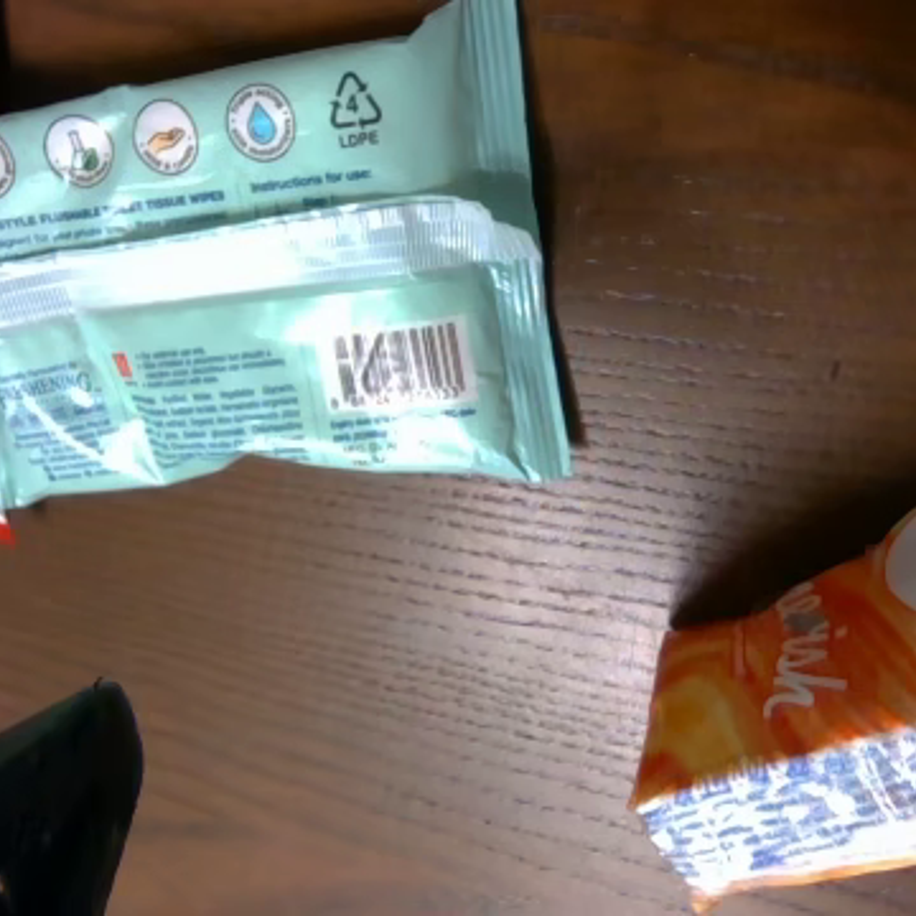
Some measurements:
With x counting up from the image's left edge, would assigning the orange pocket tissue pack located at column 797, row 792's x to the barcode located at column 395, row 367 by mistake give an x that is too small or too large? Too large.
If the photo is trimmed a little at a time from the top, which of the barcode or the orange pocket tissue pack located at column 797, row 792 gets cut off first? The barcode.
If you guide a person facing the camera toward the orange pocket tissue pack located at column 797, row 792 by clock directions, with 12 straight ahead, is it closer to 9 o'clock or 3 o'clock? 9 o'clock.
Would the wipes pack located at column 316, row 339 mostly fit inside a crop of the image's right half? No.
